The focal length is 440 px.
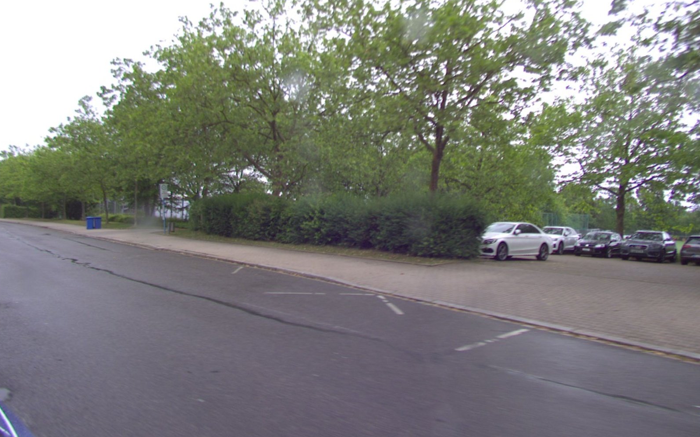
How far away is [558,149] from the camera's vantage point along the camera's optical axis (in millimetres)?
28055

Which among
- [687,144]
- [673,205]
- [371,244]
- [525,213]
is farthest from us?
[525,213]

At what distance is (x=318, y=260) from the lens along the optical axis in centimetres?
1487

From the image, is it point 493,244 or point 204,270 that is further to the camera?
point 493,244

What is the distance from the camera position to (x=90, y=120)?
45.0 meters

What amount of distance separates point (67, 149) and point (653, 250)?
56.5 metres

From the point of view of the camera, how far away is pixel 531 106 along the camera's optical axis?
17.9 m

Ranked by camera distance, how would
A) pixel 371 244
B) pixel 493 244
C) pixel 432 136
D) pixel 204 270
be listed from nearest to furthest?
pixel 204 270 < pixel 493 244 < pixel 371 244 < pixel 432 136

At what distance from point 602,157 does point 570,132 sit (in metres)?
2.63

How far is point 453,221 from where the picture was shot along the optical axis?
13.4 metres

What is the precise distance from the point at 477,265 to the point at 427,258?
1.57 metres

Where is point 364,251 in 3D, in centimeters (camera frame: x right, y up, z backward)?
(54, -124, -1667)

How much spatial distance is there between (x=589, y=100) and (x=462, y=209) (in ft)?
57.3

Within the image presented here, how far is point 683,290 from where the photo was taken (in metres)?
8.77

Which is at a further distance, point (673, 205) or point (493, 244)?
point (673, 205)

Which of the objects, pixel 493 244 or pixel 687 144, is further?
pixel 687 144

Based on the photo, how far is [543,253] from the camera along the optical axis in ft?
56.5

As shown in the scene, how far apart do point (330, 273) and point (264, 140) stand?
16.1 m

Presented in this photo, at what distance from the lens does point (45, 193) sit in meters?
57.1

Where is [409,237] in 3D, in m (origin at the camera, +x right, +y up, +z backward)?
(1.96, -0.59, -14.35)

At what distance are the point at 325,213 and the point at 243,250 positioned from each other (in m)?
4.36

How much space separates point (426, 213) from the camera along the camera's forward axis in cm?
1376

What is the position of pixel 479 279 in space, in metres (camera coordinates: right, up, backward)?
(3.09, -1.41, -10.44)
